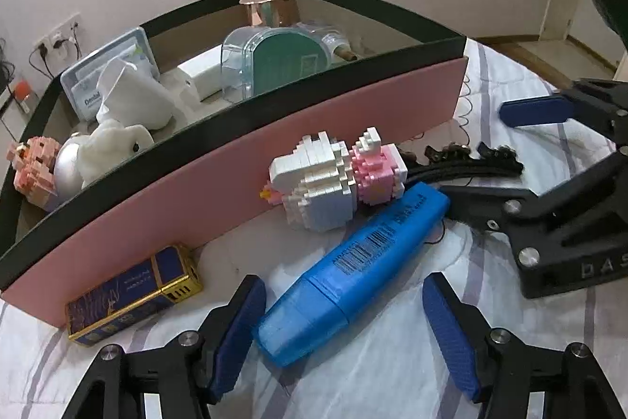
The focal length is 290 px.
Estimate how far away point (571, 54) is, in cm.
209.3
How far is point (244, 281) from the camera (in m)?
0.106
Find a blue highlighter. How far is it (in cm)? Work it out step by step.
Position in the image: (355, 270)
Edge pixels: (331, 250), (375, 298)
Apparent span = √((375 - 331)² + (298 - 250)²) = 65 px
Actual span ≈ 2.5 cm
Distance = focal length · actual span / apparent span = 290 · 2.5 / 65 = 11.2 cm
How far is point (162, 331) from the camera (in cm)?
10.4
